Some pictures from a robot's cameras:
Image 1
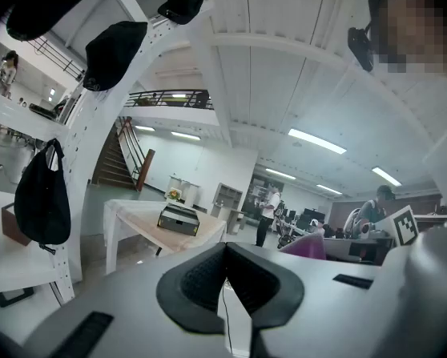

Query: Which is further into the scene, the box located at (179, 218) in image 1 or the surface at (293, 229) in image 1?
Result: the surface at (293, 229) in image 1
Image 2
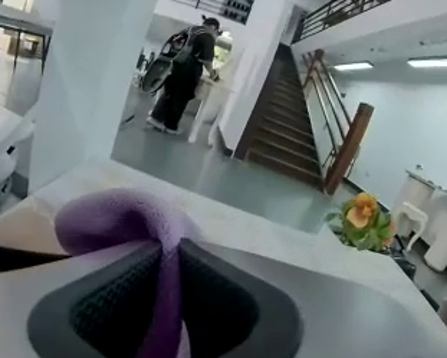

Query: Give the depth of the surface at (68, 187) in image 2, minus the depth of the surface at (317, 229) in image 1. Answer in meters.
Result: -2.45m
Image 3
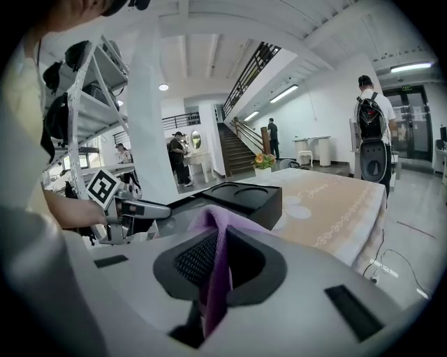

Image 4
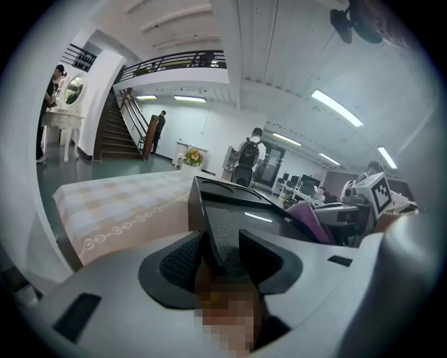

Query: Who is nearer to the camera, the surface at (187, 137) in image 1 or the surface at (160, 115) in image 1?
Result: the surface at (160, 115) in image 1
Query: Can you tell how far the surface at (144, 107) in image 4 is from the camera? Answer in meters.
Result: 3.63m
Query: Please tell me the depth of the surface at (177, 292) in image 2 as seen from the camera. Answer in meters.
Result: 0.10m
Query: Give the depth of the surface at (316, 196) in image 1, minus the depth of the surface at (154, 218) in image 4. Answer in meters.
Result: 4.57m
